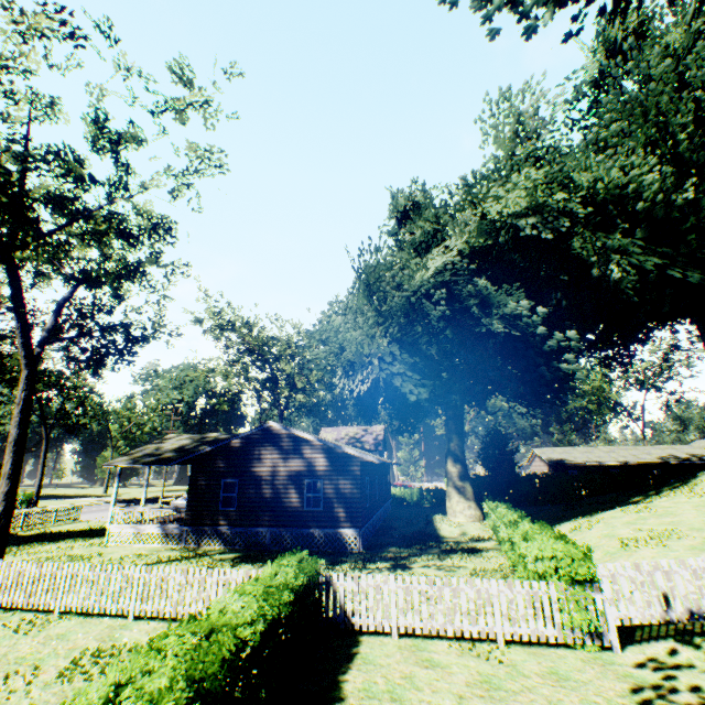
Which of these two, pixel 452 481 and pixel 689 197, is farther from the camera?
pixel 452 481

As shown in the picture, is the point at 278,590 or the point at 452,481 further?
the point at 452,481

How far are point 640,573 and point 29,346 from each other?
73.7ft

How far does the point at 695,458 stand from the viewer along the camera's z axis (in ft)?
147

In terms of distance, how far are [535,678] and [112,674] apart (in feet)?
25.3

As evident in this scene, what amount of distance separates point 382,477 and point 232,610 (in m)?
25.6

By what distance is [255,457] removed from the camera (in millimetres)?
20500

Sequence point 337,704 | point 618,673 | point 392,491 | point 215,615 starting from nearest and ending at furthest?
point 215,615 < point 337,704 < point 618,673 < point 392,491

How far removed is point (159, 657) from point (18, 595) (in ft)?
34.3

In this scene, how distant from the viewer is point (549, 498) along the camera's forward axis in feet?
127

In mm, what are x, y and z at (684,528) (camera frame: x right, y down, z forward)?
(13323, 7048, 14141)

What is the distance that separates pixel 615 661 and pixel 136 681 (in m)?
9.43

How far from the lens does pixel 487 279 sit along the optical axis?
20.2m

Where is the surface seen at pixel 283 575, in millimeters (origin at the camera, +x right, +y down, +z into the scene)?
(-1622, 5255, 8305)

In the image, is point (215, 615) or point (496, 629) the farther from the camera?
point (496, 629)

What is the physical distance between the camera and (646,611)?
8.13 meters

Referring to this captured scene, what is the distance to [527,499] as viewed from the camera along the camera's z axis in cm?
3894

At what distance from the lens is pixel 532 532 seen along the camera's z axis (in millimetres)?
11156

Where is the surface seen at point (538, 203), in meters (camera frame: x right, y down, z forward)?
(9.34, -7.51, 17.73)

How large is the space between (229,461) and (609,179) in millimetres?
28520

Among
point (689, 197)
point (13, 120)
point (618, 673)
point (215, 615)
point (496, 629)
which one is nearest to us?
point (215, 615)

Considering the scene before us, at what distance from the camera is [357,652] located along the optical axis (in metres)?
8.19

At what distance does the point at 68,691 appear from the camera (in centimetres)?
688
